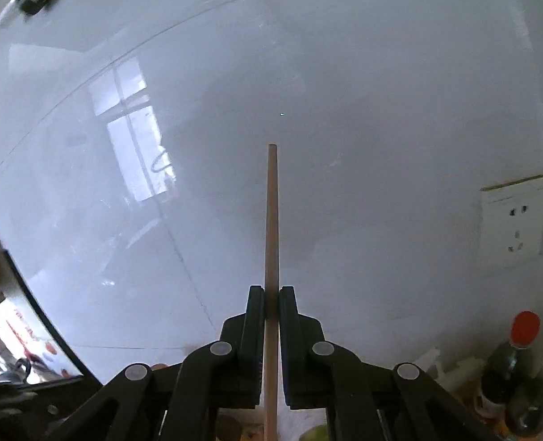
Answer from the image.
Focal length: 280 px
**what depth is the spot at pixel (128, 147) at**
22.3 cm.

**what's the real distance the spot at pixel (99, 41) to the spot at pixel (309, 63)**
19.9 cm.

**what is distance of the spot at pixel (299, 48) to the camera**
17.3 cm.

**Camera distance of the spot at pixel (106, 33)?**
17.8 cm.

